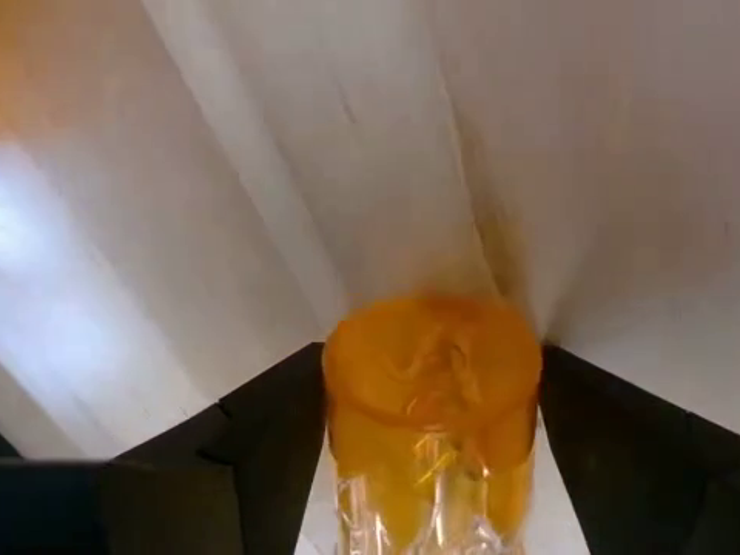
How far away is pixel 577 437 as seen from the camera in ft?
0.28

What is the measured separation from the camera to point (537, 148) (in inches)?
3.28

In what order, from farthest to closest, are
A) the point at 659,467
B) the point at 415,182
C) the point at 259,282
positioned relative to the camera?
the point at 259,282 > the point at 415,182 > the point at 659,467

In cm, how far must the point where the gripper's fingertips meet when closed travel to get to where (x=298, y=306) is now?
3.4

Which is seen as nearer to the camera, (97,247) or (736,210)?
(736,210)

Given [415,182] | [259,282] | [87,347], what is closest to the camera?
[415,182]

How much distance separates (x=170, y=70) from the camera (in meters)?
0.09

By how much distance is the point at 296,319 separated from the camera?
11.6 centimetres

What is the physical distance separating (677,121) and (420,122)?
41mm

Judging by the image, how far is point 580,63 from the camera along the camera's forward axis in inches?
2.97

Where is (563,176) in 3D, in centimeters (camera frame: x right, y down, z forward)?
(3.3, -1.7, 8.5)

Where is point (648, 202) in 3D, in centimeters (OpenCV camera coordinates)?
(4.8, -1.3, 8.3)

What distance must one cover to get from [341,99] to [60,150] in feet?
0.21

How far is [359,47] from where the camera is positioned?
0.272 ft

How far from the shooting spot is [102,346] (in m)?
0.14

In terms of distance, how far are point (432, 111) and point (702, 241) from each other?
52 millimetres

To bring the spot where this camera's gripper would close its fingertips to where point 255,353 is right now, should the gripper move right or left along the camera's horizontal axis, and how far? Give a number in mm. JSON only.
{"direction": "left", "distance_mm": 43}

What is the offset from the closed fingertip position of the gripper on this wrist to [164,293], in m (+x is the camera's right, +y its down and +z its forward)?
(-0.065, -0.016, 0.014)

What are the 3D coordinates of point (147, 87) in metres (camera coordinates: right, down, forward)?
(-0.042, -0.036, 0.097)

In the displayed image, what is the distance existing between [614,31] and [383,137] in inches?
1.57

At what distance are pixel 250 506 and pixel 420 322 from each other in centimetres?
4.3

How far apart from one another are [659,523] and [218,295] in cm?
9.6

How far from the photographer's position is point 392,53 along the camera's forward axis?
0.08m

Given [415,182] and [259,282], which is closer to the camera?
[415,182]

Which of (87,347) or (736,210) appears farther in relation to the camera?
(87,347)

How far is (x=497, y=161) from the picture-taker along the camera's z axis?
0.09 m

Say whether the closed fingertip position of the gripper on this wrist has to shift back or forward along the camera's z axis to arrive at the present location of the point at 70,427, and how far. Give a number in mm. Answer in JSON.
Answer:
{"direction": "forward", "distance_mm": 55}
